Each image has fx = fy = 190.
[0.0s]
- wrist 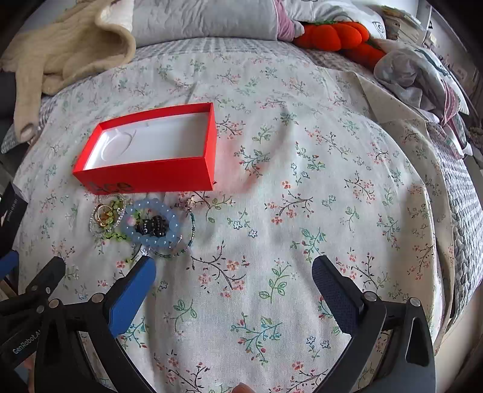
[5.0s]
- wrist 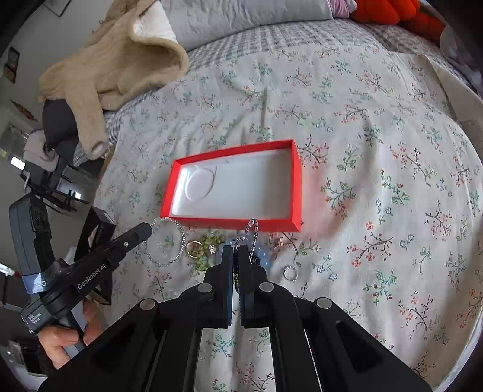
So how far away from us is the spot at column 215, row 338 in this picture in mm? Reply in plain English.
In this image, the depth of the spot at column 215, row 338 is roughly 198 mm.
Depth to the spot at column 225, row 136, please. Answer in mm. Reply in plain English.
From the lens, the spot at column 225, row 136 is about 319 mm away.
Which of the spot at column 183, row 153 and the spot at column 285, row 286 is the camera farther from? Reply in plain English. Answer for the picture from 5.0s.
Of the spot at column 183, row 153 and the spot at column 285, row 286, the one farther from the camera is the spot at column 183, row 153.
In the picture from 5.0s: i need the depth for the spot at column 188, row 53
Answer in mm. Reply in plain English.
The z-distance from the camera to the spot at column 188, row 53 is 559 mm.
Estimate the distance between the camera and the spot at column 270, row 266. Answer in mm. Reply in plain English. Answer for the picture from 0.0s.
Relative to the camera, the spot at column 270, row 266 sits at a depth of 172 mm.
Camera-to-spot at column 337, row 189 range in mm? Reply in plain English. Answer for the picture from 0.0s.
From the lens, the spot at column 337, row 189 is about 217 mm away.
